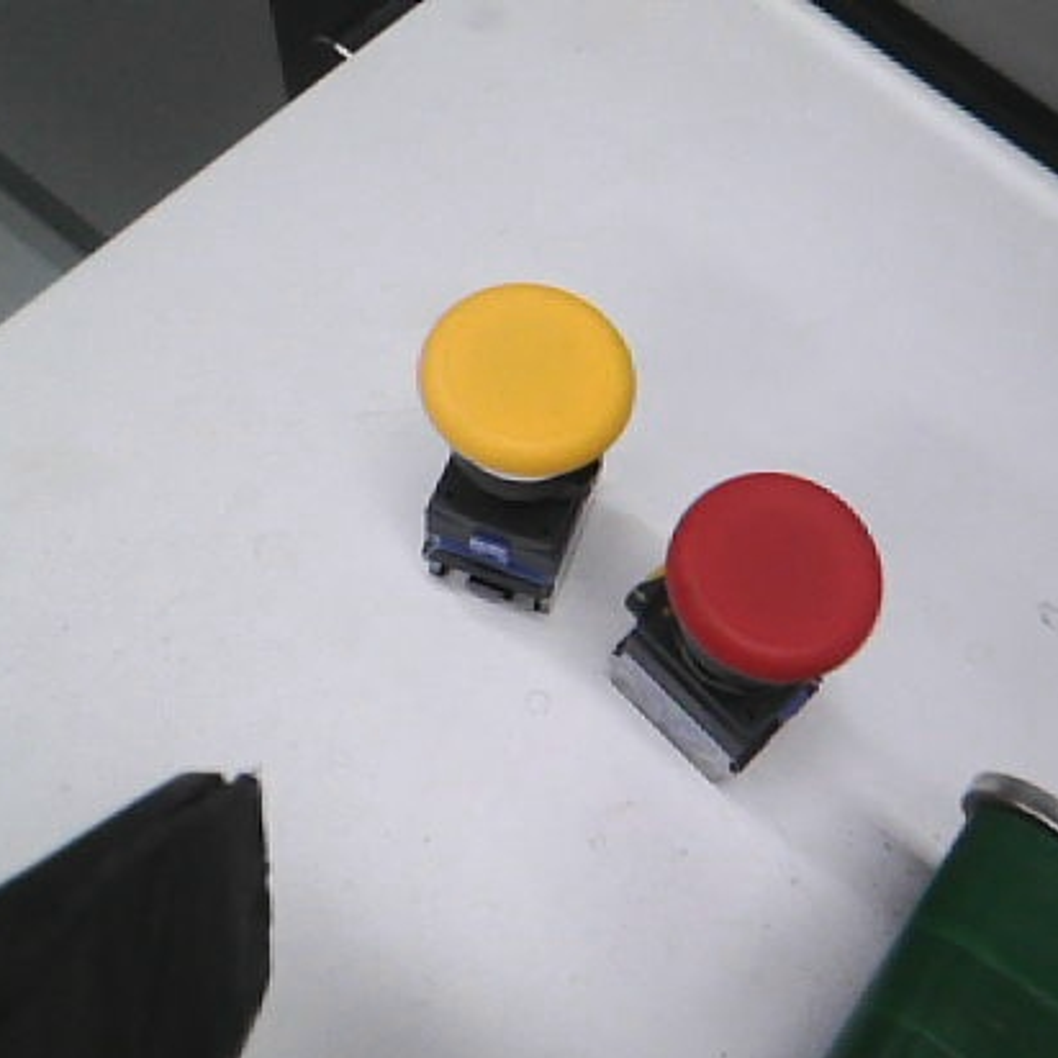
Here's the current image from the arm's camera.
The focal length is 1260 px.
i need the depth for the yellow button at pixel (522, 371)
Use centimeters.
22.6 centimeters.
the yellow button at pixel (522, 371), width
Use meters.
0.038 meters.
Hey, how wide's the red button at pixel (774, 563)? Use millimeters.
38 millimeters.
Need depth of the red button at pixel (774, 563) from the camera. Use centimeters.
22.0 centimeters.
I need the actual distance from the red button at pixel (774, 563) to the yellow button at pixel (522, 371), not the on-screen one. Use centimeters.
5.7 centimeters.
